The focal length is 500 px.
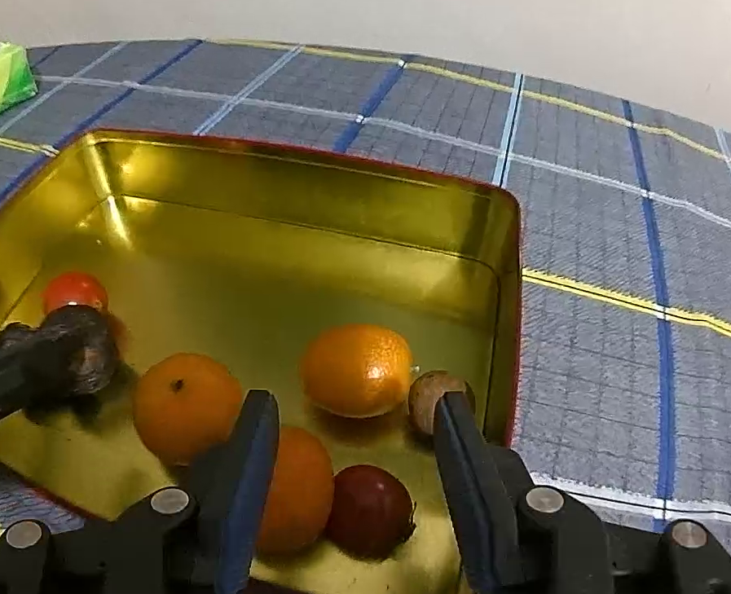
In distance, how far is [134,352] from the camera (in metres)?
0.205

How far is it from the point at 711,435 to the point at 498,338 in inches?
4.56

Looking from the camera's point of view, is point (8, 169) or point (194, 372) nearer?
point (194, 372)

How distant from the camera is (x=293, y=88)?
1.214 feet

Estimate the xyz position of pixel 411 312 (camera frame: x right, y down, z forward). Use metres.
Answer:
(0.021, 0.007, 0.227)

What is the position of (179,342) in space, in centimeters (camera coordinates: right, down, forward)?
(-8.2, 2.1, 21.1)

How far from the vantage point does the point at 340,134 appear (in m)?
0.325

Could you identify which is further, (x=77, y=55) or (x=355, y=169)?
(x=77, y=55)

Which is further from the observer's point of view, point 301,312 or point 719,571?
point 301,312

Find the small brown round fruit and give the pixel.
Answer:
(432, 397)

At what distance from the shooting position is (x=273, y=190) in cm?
24.5

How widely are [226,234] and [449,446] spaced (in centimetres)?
19.0

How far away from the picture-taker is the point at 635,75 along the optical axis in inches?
18.77

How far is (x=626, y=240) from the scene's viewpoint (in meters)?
0.268

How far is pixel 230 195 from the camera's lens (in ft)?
0.833

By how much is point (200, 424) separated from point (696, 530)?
5.68 inches

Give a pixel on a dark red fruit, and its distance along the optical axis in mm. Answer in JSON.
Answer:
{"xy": [371, 507], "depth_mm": 145}

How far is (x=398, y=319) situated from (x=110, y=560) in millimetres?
174

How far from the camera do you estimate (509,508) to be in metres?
0.077
